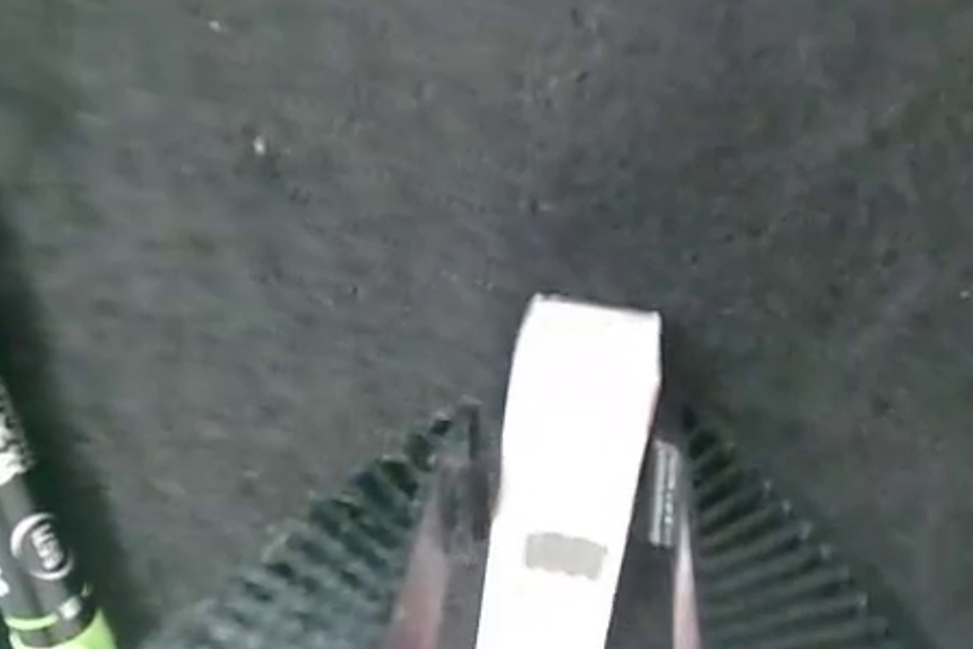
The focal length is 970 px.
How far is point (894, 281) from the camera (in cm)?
11.8
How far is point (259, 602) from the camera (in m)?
0.094
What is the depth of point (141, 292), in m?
0.125
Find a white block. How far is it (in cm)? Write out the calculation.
Location: (566, 522)
Endpoints: (495, 513), (627, 535)
Apparent size = sqrt((627 - 495)^2 + (535 - 513)^2) = 134 px
Actual size ≈ 1.7 cm
Depth = focal length * actual size / apparent size = 970 * 1.7 / 134 = 12.3 cm
